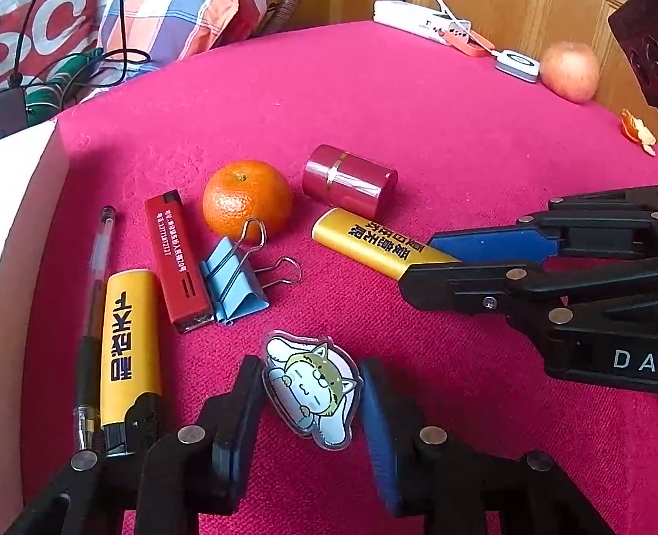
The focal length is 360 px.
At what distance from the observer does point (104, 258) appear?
146 millimetres

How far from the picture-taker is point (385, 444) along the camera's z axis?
71 millimetres

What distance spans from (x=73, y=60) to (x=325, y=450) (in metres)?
0.66

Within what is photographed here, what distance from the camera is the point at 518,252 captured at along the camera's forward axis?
13.2 cm

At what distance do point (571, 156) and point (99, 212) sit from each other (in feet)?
1.16

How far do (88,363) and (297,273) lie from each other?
93 millimetres

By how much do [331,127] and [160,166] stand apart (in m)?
0.12

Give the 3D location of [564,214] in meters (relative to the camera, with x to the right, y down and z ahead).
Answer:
(0.097, -0.023, 0.125)

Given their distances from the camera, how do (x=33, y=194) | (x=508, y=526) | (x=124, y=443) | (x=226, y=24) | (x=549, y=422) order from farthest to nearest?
(x=226, y=24), (x=33, y=194), (x=549, y=422), (x=124, y=443), (x=508, y=526)

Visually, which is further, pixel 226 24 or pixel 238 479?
pixel 226 24

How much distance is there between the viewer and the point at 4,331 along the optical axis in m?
0.10

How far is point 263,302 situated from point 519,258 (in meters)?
0.10

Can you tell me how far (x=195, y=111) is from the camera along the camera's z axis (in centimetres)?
24.8

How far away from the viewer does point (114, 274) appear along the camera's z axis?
0.15m

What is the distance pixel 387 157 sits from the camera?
216 mm

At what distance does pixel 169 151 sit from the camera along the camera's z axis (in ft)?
0.69

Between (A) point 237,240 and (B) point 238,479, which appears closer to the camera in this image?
(B) point 238,479

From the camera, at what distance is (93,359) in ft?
0.37

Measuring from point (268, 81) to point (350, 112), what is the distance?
0.299 ft

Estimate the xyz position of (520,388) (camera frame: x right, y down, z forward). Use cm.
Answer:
(7.7, 4.7, 12.4)

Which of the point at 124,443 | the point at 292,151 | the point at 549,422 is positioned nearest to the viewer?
the point at 124,443

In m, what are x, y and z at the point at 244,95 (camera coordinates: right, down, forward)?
(-0.068, -0.142, 0.267)

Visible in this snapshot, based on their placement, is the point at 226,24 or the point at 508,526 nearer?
the point at 508,526
